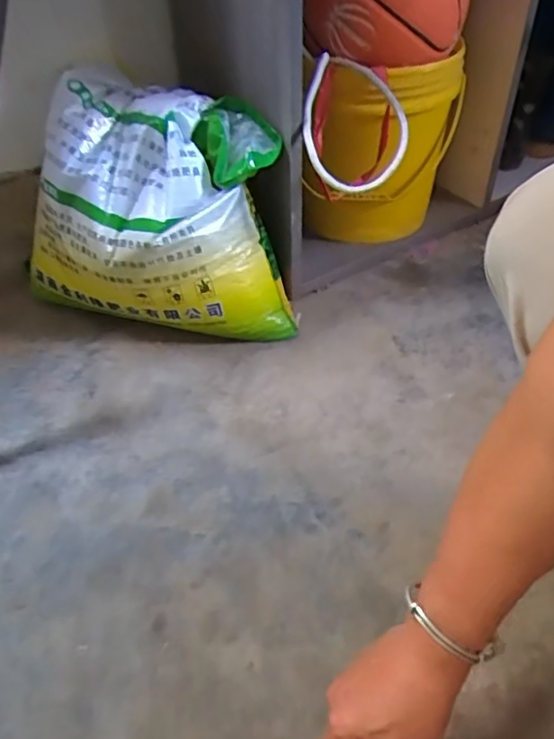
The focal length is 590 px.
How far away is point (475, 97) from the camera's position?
34.46 inches

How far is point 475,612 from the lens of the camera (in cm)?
34.1

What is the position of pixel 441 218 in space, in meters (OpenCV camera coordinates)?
(0.285, -0.261, 1.020)

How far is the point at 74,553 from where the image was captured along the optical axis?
59.4cm

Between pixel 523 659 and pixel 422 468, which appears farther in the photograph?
pixel 422 468

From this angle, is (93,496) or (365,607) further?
(93,496)

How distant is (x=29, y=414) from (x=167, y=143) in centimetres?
36.9

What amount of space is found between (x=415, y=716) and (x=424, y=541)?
9.67 inches

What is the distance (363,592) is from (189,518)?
0.195 m

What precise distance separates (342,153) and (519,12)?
12.27 inches

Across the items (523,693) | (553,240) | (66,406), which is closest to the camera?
(553,240)

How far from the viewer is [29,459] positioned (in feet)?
2.235

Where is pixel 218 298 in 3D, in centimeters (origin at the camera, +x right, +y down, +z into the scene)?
(-7.5, -9.1, 75.7)

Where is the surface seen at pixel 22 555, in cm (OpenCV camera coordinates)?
(-25.8, 18.8, 59.5)

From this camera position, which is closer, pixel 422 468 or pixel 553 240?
pixel 553 240

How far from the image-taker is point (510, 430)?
12.78 inches

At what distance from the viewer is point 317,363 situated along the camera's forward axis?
2.569ft

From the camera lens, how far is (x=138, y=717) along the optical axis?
0.489m

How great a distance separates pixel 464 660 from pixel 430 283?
640 millimetres

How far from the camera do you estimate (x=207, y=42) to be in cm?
70.2

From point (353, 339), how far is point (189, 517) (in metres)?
0.340

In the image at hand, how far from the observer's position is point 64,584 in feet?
1.873

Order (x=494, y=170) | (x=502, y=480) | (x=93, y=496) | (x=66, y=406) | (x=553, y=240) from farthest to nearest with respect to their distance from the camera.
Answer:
(x=494, y=170) > (x=66, y=406) > (x=93, y=496) > (x=553, y=240) > (x=502, y=480)
